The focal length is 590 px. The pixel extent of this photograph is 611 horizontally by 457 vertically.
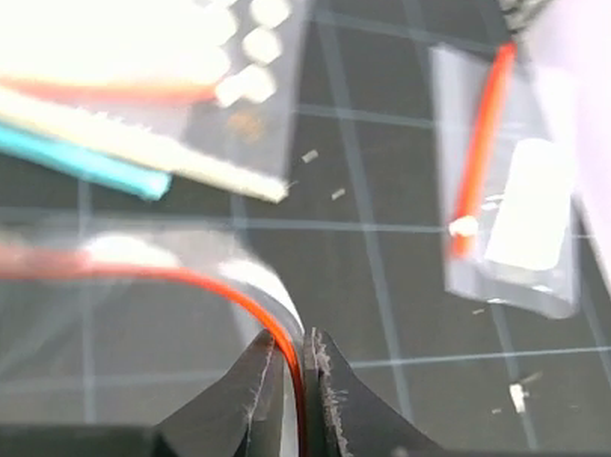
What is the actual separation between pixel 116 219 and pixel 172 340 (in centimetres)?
8.9

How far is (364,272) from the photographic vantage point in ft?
1.457

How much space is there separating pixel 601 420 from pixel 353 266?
0.789ft

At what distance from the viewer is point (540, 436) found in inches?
17.17

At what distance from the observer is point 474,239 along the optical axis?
0.496 meters

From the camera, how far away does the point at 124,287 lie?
1.214 feet

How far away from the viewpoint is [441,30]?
61.3cm

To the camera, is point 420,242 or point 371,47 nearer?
point 420,242

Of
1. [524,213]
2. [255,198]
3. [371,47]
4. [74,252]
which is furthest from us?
[371,47]

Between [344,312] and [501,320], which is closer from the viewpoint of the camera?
[344,312]

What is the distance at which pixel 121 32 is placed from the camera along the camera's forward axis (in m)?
0.453

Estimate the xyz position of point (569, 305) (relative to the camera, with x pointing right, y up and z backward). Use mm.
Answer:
(229, -67, -507)

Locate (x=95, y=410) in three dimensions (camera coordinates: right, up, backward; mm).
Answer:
(-120, -105, -330)

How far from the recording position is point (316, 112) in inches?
19.61

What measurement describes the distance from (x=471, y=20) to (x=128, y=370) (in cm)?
50.8

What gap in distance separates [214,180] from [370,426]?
35.7 centimetres

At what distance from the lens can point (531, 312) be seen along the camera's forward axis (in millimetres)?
489

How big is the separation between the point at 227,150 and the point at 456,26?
31.8 cm

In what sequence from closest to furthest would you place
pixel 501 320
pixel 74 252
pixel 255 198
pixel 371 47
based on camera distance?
pixel 74 252 → pixel 255 198 → pixel 501 320 → pixel 371 47

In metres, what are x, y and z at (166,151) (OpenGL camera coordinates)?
(-0.098, 0.054, -0.423)

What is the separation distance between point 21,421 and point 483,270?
35.5 cm

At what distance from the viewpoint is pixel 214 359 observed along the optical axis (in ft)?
1.213

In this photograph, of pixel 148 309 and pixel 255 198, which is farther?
pixel 255 198
